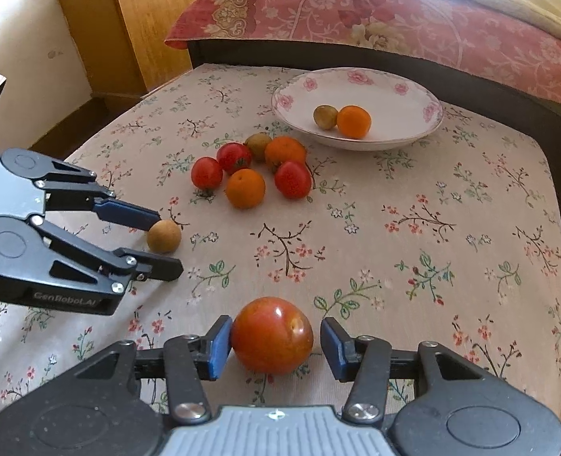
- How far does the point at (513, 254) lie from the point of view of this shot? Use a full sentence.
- The point at (513, 254) appears at a camera distance of 18 cm.
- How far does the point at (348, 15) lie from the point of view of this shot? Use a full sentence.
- The point at (348, 15) appears at a camera distance of 33 cm.
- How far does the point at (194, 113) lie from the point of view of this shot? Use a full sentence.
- The point at (194, 113) appears at a camera distance of 36 cm.
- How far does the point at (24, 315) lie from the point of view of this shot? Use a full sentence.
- The point at (24, 315) appears at a camera distance of 19 cm.
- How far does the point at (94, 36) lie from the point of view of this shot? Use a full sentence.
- The point at (94, 36) appears at a camera distance of 70 cm.
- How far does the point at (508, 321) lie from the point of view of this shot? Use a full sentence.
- The point at (508, 321) appears at a camera distance of 15 cm.
